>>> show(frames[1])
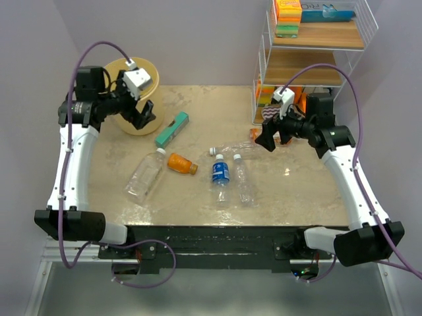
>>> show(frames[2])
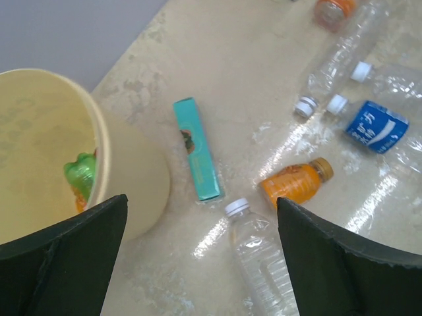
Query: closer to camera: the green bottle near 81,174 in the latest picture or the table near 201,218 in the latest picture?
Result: The green bottle.
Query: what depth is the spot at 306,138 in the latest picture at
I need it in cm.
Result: 46.1 cm.
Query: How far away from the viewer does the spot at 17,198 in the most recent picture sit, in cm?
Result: 39.6 cm.
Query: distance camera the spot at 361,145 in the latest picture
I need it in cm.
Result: 44.1 cm.
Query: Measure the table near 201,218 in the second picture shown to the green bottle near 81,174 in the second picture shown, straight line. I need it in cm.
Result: 21.5 cm.
